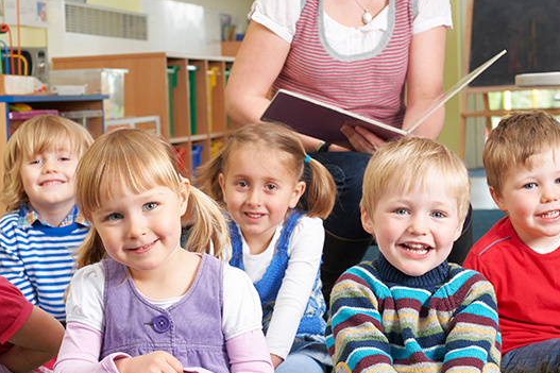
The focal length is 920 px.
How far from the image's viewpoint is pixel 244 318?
1.32 m

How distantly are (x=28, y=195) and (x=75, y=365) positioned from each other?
767 mm

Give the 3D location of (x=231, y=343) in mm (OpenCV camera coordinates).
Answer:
(-71, 227, 1318)

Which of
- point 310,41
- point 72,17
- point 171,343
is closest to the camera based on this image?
point 171,343

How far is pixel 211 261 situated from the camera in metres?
1.34

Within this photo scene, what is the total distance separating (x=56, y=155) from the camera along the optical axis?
1917 mm

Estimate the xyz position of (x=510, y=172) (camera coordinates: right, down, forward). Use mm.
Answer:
(407, -24, 1640)

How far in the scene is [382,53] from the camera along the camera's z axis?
2036mm

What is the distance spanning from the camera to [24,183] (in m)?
1.93

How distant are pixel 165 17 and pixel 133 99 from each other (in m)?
1.15

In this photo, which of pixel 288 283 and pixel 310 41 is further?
pixel 310 41

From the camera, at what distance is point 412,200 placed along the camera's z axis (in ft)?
4.26

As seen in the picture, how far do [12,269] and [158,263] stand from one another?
0.72 metres

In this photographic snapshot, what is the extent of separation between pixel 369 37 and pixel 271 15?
224 mm

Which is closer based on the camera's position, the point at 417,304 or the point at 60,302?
the point at 417,304

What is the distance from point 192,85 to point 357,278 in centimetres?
323

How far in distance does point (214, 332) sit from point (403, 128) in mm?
906

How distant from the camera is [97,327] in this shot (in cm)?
129

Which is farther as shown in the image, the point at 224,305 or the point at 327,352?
the point at 327,352

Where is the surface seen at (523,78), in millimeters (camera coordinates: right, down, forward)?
(573, -255, 2193)

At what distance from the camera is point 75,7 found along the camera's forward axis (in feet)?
13.3

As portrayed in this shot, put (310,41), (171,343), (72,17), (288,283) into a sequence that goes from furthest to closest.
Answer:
(72,17) → (310,41) → (288,283) → (171,343)

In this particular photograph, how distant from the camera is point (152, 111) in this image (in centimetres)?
404
